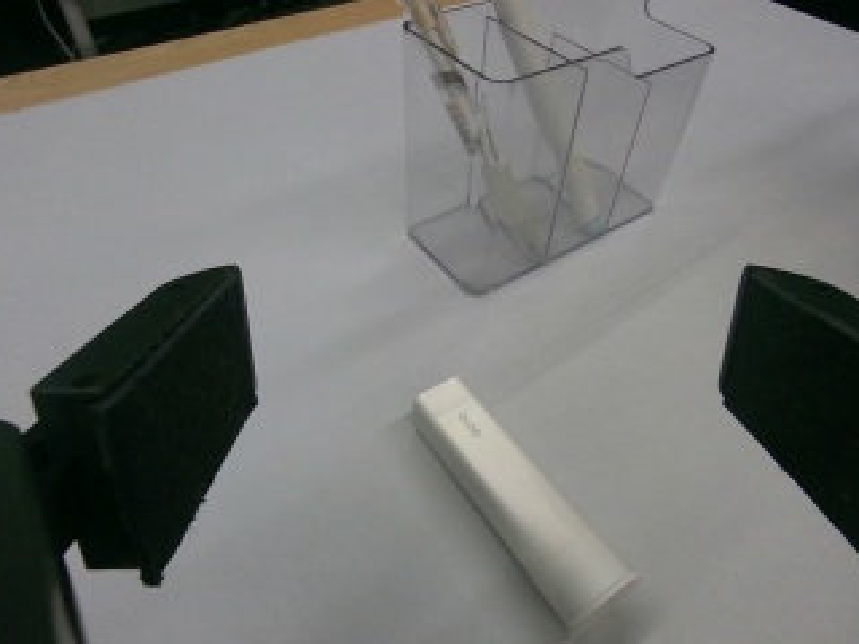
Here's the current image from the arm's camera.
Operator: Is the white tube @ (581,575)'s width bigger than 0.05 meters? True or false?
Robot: false
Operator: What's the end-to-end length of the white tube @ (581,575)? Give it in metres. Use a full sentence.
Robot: Tip to tip, the white tube @ (581,575) measures about 0.088 meters.
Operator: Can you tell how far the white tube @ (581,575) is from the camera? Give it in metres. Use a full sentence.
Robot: The white tube @ (581,575) is at a depth of 0.165 meters.
